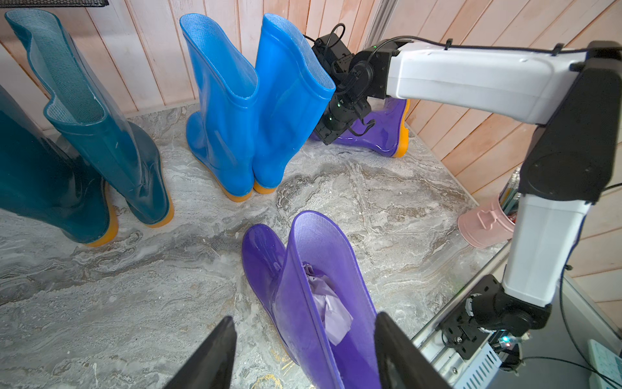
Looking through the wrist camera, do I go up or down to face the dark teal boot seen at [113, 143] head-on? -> up
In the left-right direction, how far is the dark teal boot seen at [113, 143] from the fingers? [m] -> left: 0.198
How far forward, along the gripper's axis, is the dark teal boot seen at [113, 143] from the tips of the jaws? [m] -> 0.162
